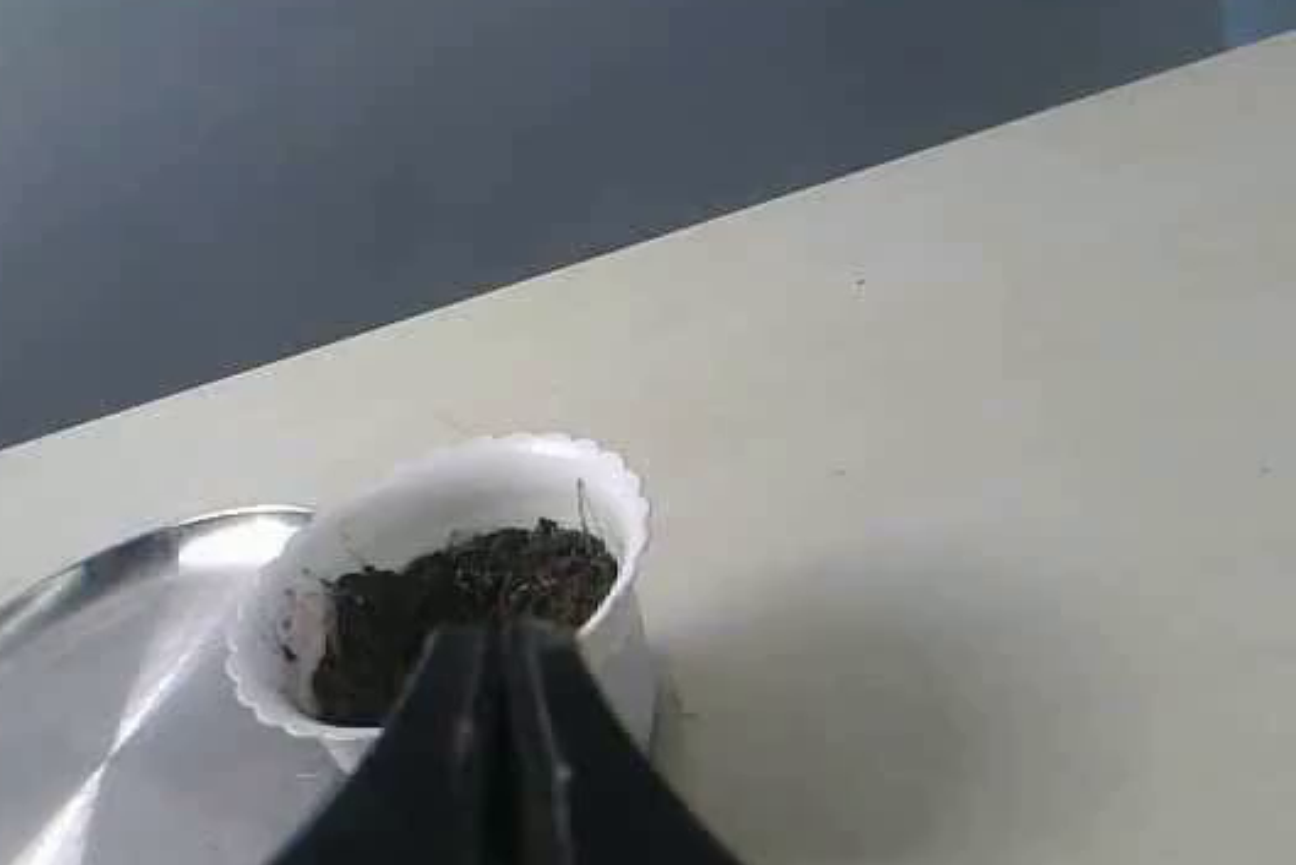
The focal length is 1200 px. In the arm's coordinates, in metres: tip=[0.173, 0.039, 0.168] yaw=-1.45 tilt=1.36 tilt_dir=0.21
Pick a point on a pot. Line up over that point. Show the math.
Pot: pixel (464, 562)
Where the gripper would land: below the picture
Gap right in the picture ≈ -0.070 m
Gap up in the picture ≈ 0.209 m
Picture right, in the arm's axes = (cos(yaw), sin(yaw)) = (cos(-1.45), sin(-1.45)) = (0.121, -0.993)
Picture up, in the arm's axes = (-sin(yaw), cos(yaw)) = (0.993, 0.121)
Move = gap right × picture right + gap up × picture up = -0.070 × (0.121, -0.993) + 0.209 × (0.993, 0.121) = (0.199, 0.095) m
New position = tip + move = (0.173, 0.039) + (0.199, 0.095) = (0.372, 0.134) m
Length of the move = √(0.199² + 0.095²) = 0.221 m
Already lined up (within 0.02 m)? 0.221 ≥ 0.02, so no
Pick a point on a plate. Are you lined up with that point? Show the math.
Plate: pixel (23, 758)
Where the gripper would land: below the picture
Gap right in the picture ≈ -0.280 m
Gap up in the picture ≈ 0.239 m
Picture right, in the arm's axes = (cos(yaw), sin(yaw)) = (cos(-1.45), sin(-1.45)) = (0.121, -0.993)
Picture up, in the arm's axes = (-sin(yaw), cos(yaw)) = (0.993, 0.121)
Move = gap right × picture right + gap up × picture up = -0.280 × (0.121, -0.993) + 0.239 × (0.993, 0.121) = (0.203, 0.307) m
New position = tip + move = (0.173, 0.039) + (0.203, 0.307) = (0.376, 0.346) m
Length of the move = √(0.203² + 0.307²) = 0.368 m
Lined up (within 0.02 m)? 0.368 ≥ 0.02, so no
